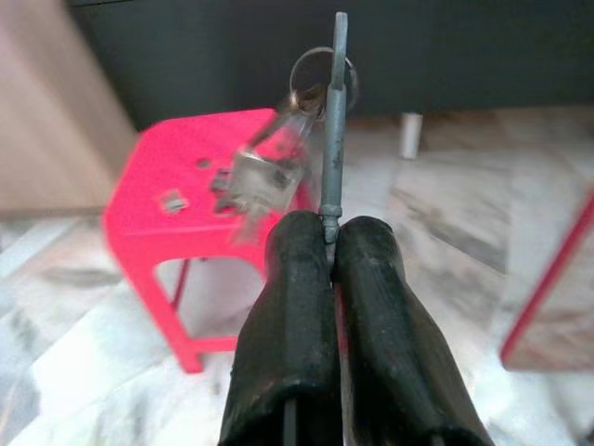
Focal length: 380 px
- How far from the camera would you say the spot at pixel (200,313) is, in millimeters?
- About 877 mm
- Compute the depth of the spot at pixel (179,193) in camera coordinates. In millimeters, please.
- About 518 mm
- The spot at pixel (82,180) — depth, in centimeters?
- About 96 cm
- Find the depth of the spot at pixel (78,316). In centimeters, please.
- About 92 cm
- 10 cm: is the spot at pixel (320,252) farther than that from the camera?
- No
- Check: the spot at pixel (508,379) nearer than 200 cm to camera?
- Yes
